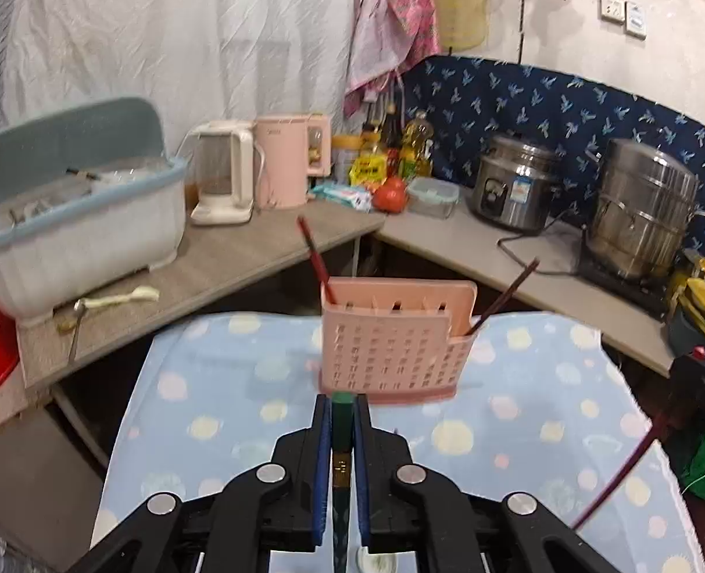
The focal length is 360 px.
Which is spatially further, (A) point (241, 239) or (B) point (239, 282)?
(A) point (241, 239)

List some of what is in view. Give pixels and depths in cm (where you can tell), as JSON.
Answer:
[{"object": "pink utensil basket", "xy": [393, 353], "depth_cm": 40.0}, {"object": "rice cooker", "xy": [515, 189], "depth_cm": 88.8}, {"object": "blue dotted cloth", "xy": [544, 428], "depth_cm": 40.7}, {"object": "white dish bin", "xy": [79, 224], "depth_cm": 40.9}, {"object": "steel steamer pot", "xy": [643, 206]}, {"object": "green chopstick", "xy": [339, 543]}]

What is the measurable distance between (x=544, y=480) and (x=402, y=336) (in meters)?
0.26

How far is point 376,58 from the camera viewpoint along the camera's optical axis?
1105 mm

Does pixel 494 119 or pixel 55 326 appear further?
pixel 494 119

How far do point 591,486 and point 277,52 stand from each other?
47.12 inches

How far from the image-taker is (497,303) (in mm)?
383

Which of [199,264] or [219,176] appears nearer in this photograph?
[199,264]

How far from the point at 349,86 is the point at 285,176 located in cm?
52.1

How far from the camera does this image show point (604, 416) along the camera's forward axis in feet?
1.36

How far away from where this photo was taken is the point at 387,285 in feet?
1.40

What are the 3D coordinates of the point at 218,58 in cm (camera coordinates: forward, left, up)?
(70.5, 31.9, 56.5)

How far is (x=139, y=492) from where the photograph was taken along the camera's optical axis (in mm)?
291

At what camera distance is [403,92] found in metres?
1.26

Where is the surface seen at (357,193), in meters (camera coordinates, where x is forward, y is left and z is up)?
(0.978, -0.014, 0.259)

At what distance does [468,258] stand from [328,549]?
666 mm

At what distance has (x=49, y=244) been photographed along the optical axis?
378mm

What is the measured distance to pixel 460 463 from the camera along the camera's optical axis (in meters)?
0.37
